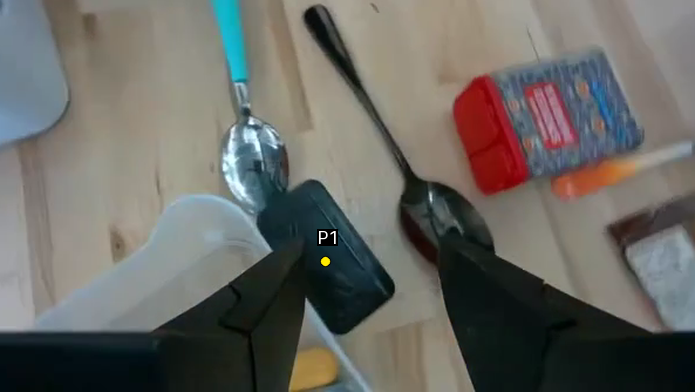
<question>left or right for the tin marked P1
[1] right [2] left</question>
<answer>[2]</answer>
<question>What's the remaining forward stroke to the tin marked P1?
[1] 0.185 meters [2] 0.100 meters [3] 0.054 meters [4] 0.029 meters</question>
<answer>[4]</answer>
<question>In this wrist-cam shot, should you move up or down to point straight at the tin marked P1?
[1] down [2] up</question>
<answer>[1]</answer>
